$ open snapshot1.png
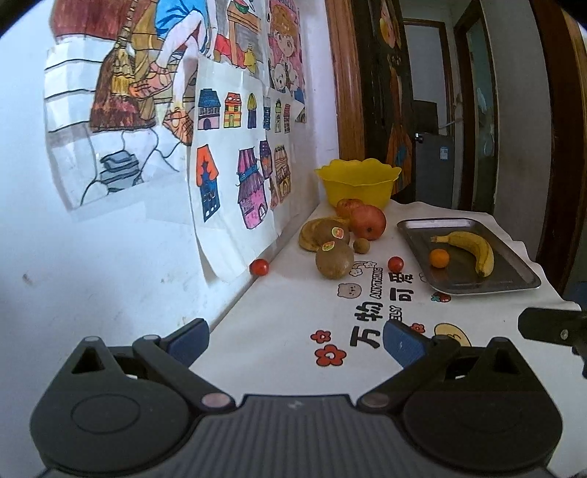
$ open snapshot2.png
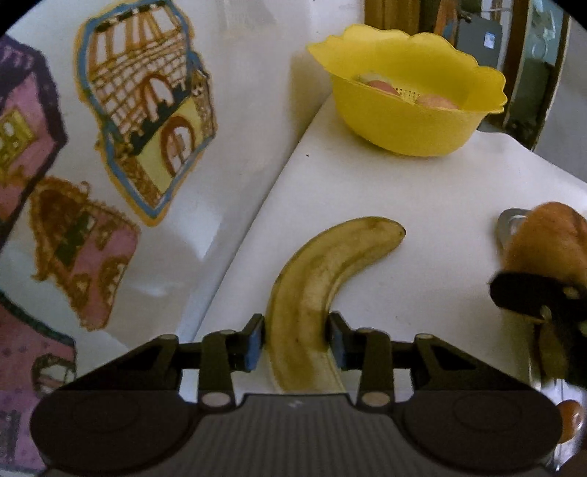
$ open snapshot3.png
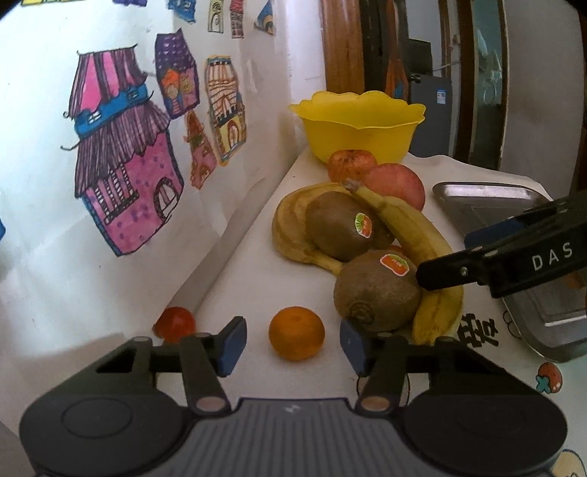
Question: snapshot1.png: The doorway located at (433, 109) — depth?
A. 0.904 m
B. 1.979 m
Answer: B

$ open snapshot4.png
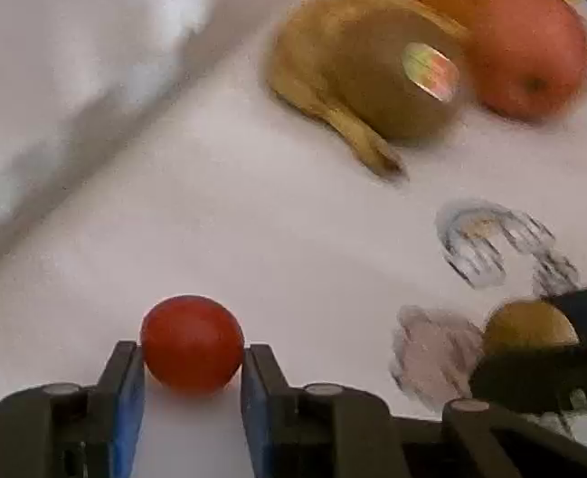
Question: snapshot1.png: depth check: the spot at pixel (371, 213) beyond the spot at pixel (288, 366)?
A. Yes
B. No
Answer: A

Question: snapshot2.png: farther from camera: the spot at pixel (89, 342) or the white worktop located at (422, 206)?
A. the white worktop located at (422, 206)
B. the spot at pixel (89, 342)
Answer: A

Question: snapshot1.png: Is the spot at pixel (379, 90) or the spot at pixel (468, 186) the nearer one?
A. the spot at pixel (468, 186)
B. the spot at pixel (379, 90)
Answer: B

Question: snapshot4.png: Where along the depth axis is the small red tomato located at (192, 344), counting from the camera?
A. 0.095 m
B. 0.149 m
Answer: B

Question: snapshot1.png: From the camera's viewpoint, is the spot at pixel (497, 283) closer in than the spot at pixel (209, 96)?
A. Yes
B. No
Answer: B

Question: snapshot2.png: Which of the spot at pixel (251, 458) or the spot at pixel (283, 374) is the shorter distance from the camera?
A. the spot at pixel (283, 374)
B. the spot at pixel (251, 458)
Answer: B

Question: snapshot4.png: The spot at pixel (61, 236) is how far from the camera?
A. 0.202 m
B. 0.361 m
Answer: A

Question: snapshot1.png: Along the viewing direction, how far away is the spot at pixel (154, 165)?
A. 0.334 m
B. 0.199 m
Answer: B

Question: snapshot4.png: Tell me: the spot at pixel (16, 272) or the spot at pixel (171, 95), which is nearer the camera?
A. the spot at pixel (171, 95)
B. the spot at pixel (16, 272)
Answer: B

